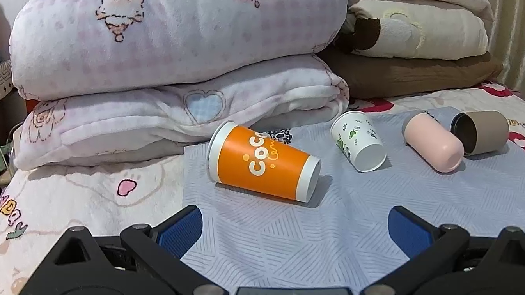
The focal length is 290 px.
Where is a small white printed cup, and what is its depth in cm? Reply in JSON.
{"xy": [358, 145], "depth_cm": 41.0}
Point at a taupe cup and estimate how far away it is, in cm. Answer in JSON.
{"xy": [482, 131], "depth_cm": 41.5}
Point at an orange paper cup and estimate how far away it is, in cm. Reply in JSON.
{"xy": [263, 166], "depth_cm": 35.2}
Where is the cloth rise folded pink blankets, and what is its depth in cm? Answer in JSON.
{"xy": [179, 55], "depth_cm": 41.3}
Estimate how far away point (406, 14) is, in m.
0.626
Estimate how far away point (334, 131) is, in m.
0.461
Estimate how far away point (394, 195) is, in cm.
38.0
